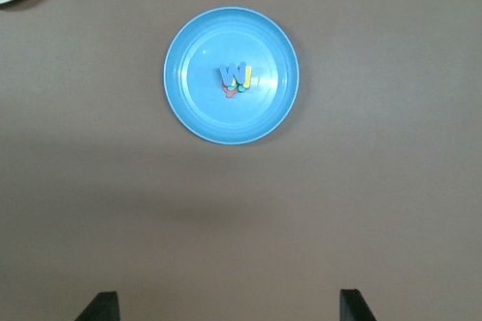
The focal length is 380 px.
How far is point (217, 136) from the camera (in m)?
0.563
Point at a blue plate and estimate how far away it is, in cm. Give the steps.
Pixel: (230, 62)
Edges: (231, 7), (231, 144)
Span in the image = 144 - 7 = 137 px
Physical span ≈ 19.7 cm
Distance from the camera = focal length * physical span / span in the image = 380 * 19.7 / 137 = 54.6 cm
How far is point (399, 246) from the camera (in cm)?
58.5
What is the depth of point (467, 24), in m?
0.541
